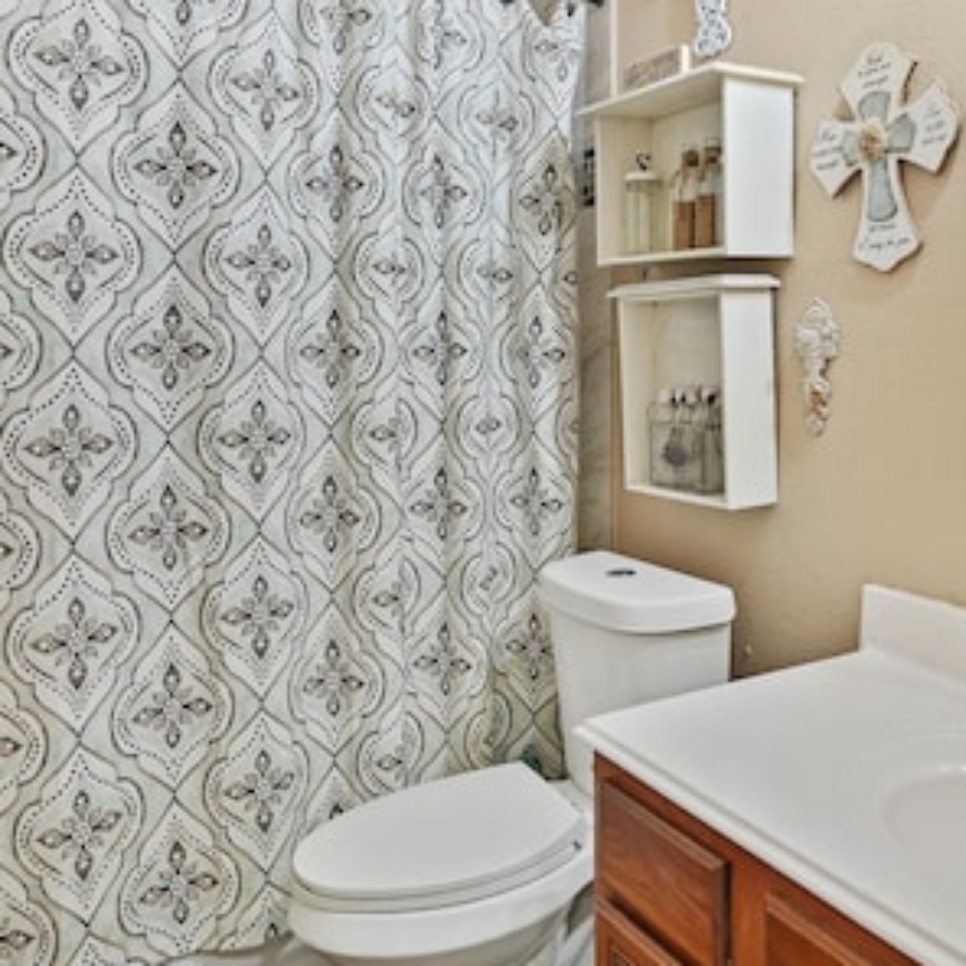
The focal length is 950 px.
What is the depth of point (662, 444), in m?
1.82
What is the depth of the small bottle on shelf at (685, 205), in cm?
172.1
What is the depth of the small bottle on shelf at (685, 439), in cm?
175.0
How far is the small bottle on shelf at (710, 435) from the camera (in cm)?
169.4
